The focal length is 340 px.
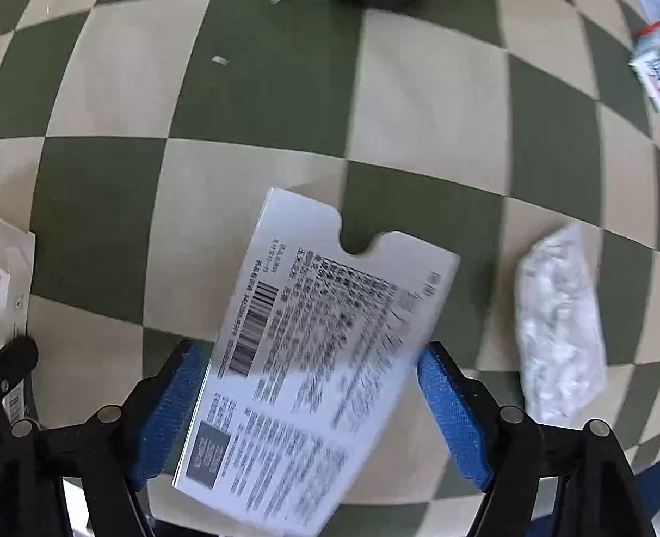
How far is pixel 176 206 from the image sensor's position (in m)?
0.11

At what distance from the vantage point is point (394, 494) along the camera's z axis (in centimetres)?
13.1

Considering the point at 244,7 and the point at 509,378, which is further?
the point at 509,378

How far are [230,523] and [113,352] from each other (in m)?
0.10

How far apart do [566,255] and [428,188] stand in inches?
2.95

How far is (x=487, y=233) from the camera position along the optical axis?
0.13 m

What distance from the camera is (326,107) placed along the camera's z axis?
0.12m

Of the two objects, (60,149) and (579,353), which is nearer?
(60,149)

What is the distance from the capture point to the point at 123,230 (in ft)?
0.38

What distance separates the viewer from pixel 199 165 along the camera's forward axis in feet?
0.37

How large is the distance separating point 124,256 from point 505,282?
6.31 inches

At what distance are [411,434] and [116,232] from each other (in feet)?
0.49

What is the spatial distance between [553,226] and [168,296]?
0.562ft

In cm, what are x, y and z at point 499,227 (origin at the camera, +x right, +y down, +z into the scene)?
(7.3, -1.7, 13.1)

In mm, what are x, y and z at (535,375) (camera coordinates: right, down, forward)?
(97, 51, 130)

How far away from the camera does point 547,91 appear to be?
0.13 m

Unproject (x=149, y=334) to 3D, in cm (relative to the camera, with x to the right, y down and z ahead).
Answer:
(-7.1, 2.7, 11.8)

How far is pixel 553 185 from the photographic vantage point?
0.13 metres

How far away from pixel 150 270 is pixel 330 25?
0.13 m

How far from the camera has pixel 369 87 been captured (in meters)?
0.12

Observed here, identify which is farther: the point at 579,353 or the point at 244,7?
the point at 579,353
